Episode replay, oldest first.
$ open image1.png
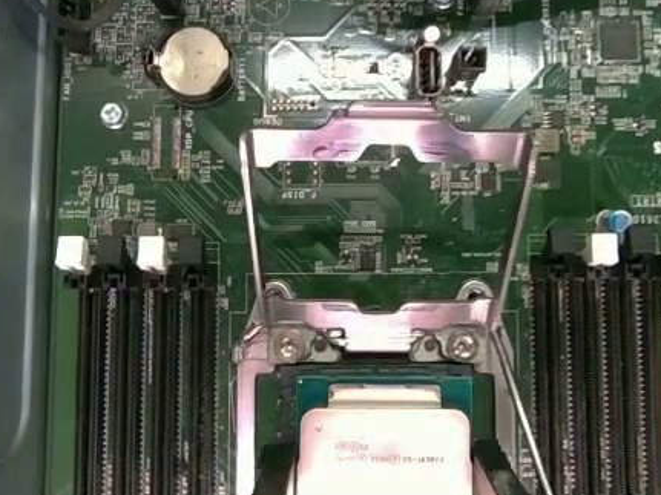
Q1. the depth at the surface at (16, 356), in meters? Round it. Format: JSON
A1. {"result_m": 0.16}

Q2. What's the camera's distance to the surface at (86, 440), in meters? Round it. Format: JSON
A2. {"result_m": 0.17}

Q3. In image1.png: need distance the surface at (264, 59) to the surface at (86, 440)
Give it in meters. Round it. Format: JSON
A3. {"result_m": 0.12}

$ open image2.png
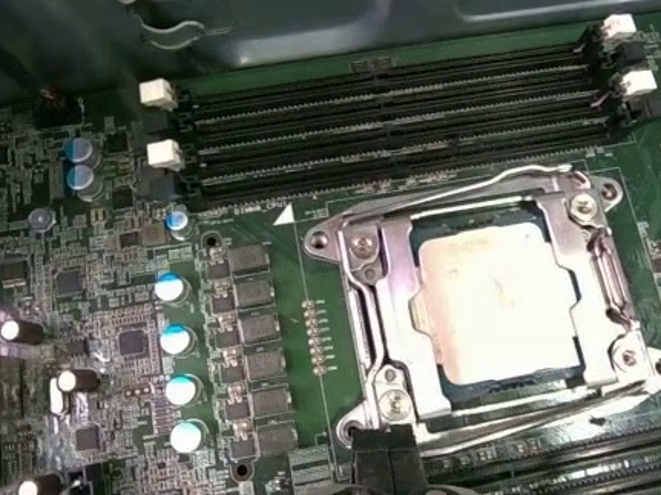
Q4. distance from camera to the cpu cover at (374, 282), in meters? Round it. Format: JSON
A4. {"result_m": 0.18}

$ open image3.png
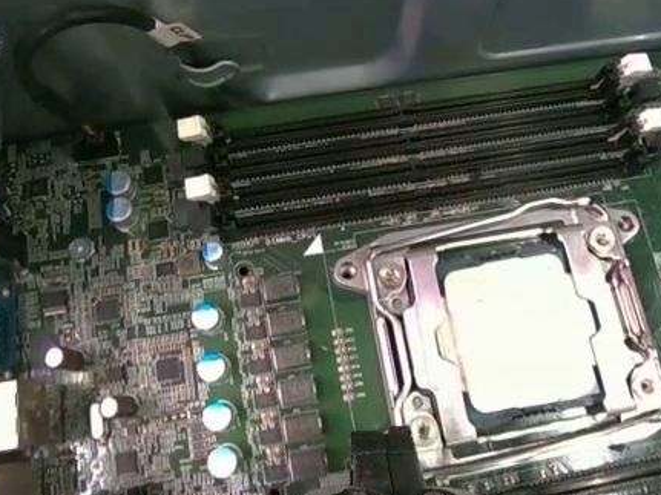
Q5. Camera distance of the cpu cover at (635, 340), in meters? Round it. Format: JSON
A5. {"result_m": 0.18}

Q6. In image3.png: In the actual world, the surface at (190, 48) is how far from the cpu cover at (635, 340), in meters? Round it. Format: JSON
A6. {"result_m": 0.16}

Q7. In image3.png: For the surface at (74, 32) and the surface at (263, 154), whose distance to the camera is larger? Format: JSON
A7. {"result": "surface at (263, 154)"}

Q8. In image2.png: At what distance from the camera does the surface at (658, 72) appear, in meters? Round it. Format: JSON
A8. {"result_m": 0.20}

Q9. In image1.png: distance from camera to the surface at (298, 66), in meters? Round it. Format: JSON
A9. {"result_m": 0.17}

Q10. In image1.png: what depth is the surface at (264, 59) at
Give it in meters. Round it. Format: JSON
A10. {"result_m": 0.17}

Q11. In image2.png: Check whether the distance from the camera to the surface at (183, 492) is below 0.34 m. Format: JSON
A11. {"result": true}

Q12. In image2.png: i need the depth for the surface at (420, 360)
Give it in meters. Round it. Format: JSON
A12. {"result_m": 0.17}

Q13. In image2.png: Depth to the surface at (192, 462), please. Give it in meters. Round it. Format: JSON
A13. {"result_m": 0.17}

